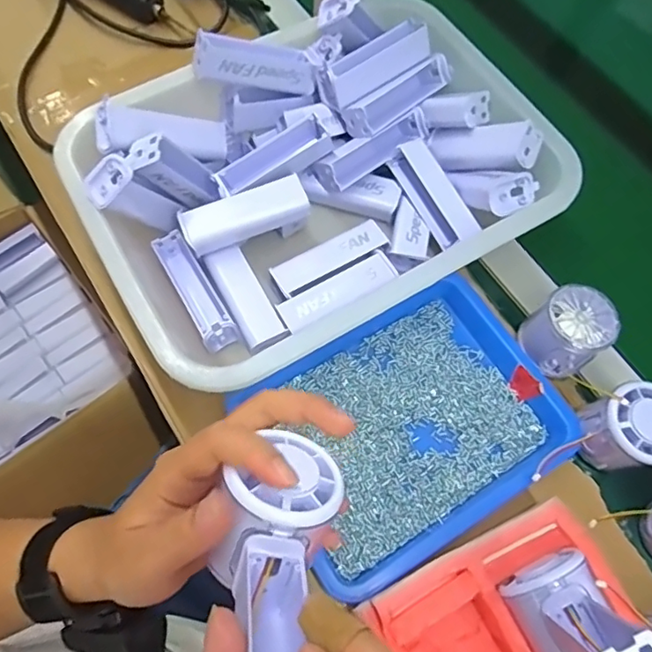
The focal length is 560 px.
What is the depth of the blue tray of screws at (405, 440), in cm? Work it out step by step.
Edges: (312, 566), (579, 421)
Physical size ≈ 23.0 cm
Size in pixels = √((579 - 312)² + (566 - 421)²) = 304 px
Depth = focal length · physical size / size in pixels = 560 · 23.0 / 304 = 42.4 cm
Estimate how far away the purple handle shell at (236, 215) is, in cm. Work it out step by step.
Edges: (184, 237), (307, 195)
Physical size ≈ 10.5 cm
Size in pixels = √((307 - 184)² + (237 - 195)²) = 130 px
Depth = focal length · physical size / size in pixels = 560 · 10.5 / 130 = 45.2 cm
